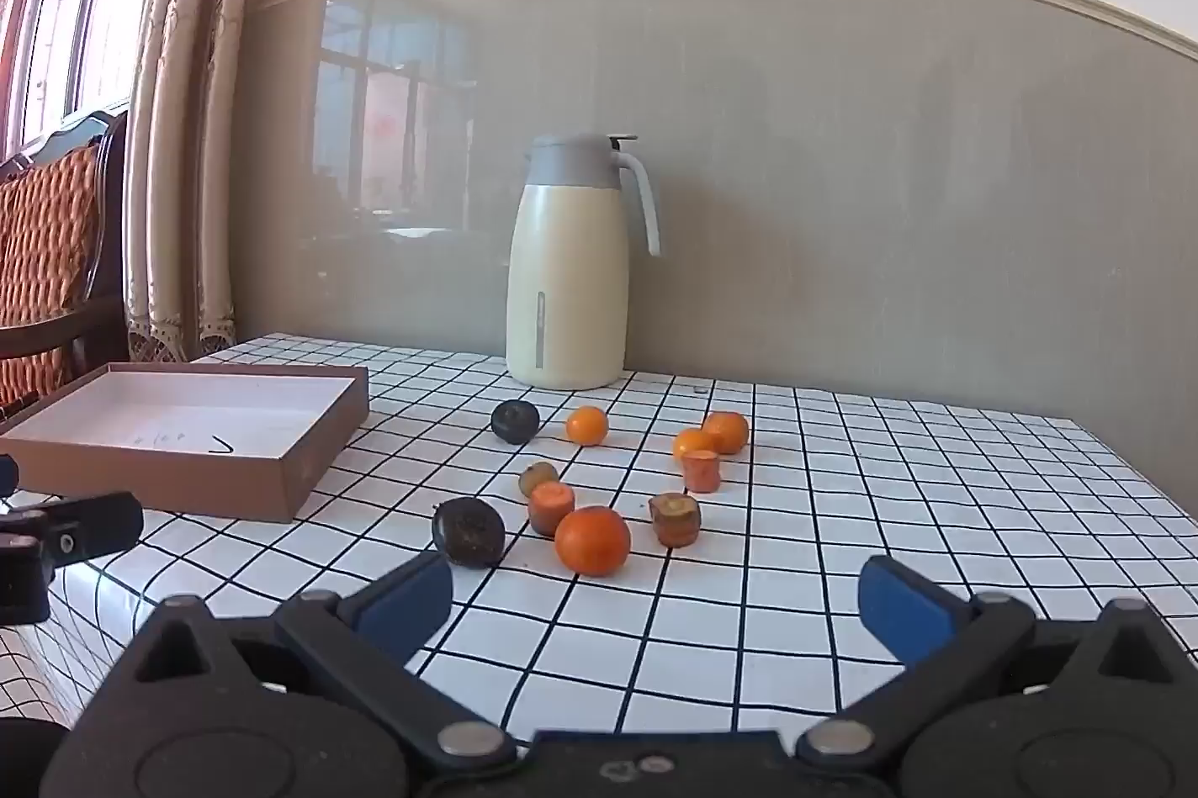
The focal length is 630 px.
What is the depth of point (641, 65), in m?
0.672
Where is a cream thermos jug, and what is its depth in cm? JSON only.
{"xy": [573, 270], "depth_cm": 62.4}
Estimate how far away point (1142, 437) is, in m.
0.689
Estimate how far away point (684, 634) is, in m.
0.303
